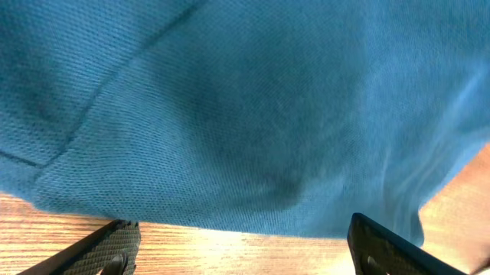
sideways alignment to the blue fabric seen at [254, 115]:
right 0.4 centimetres
end effector approach offset of the blue fabric:
1.5 centimetres
up/down move to align with the blue fabric (tool frame):
up 3.9 centimetres
